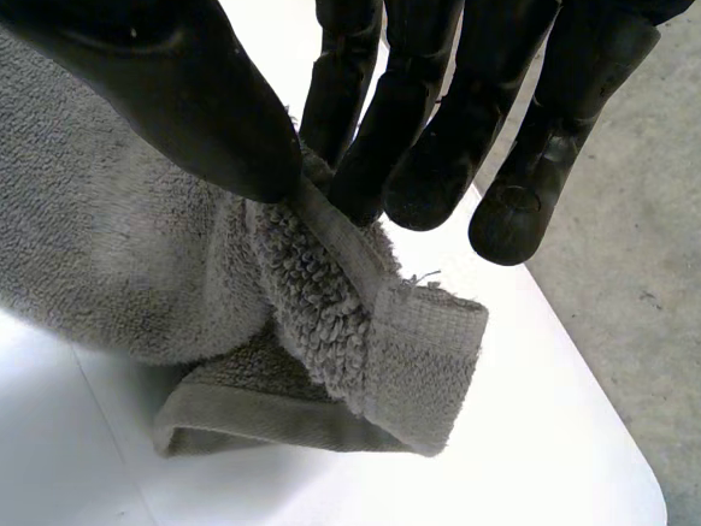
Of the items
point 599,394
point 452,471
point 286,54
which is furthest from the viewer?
point 599,394

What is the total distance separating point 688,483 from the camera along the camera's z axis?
56.7cm

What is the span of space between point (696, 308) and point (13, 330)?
626 mm

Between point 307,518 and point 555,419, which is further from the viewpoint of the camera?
point 555,419

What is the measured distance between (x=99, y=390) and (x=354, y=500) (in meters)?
0.155

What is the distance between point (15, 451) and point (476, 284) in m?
0.432

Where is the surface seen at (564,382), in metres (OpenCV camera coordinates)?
(0.248, 0.138, 0.544)

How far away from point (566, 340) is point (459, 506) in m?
0.346

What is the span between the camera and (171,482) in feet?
0.708

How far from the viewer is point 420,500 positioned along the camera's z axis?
31.1 cm

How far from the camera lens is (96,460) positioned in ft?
0.660

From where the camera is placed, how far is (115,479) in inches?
7.95

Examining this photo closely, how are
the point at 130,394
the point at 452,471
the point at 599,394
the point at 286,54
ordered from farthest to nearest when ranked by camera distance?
1. the point at 599,394
2. the point at 286,54
3. the point at 452,471
4. the point at 130,394

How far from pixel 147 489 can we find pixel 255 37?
0.410 metres

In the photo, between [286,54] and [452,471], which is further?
[286,54]

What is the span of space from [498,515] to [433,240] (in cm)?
26.4

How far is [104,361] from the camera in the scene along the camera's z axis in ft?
0.720

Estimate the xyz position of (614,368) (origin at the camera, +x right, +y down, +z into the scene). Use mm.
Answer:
(336, 135, 592)

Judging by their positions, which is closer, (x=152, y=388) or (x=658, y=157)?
(x=152, y=388)

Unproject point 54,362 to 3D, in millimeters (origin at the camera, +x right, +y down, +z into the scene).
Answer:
(-129, 44, 207)

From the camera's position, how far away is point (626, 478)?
532mm

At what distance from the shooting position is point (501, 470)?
0.386m

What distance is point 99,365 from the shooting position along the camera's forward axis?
21.8 cm
